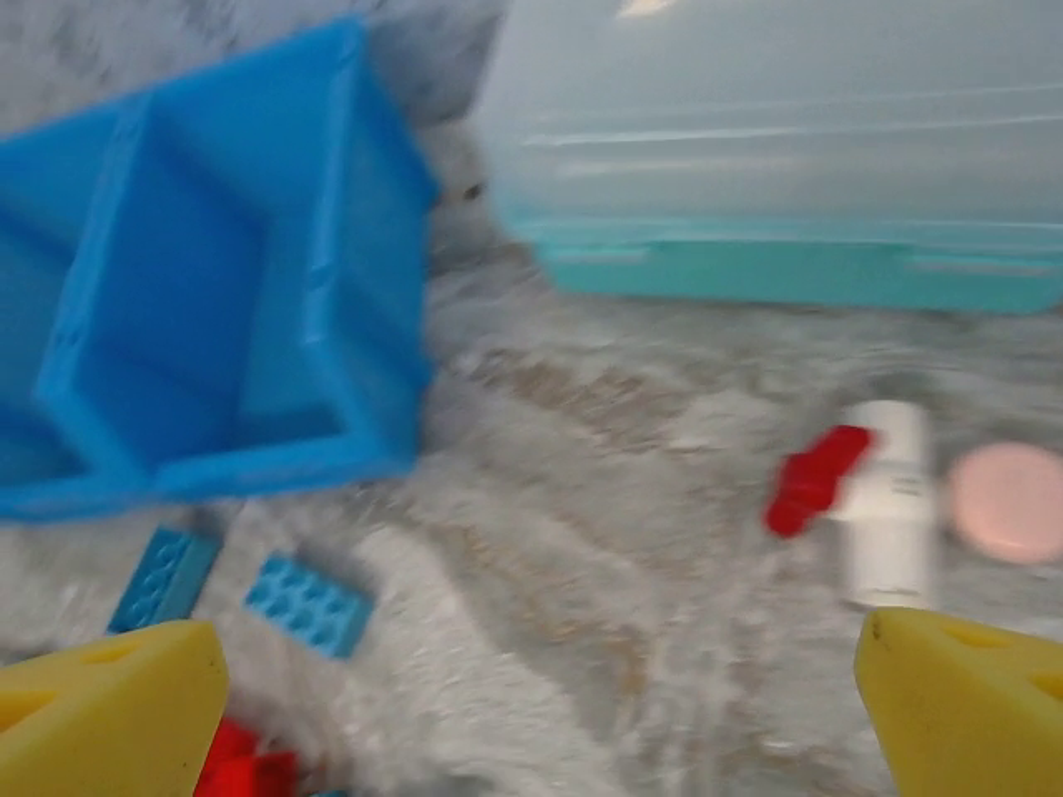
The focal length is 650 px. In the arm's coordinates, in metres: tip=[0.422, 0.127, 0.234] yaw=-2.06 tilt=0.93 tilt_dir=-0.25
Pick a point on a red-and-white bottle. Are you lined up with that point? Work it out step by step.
Red-and-white bottle: pixel (881, 498)
Where the gripper would land if lowered straight down: (694, 686)
Gap right in the image ≈ 0.083 m
Gap up in the image ≈ 0.063 m
Image right, in the arm's axes = (cos(yaw), sin(yaw)) = (cos(-2.06), sin(-2.06)) = (-0.470, -0.883)
Image up, in the arm's axes = (-sin(yaw), cos(yaw)) = (0.883, -0.470)
Move = gap right * image right + gap up * image up = 0.083 * (-0.470, -0.883) + 0.063 * (0.883, -0.470) = (0.017, -0.103) m
Goal = tip + move = (0.422, 0.127) + (0.017, -0.103) = (0.439, 0.024) m
Distance to move = sqrt(0.017^2 + (-0.103)^2) = 0.104 m
Lined up (within 0.02 m)? 0.104 >= 0.02, so no
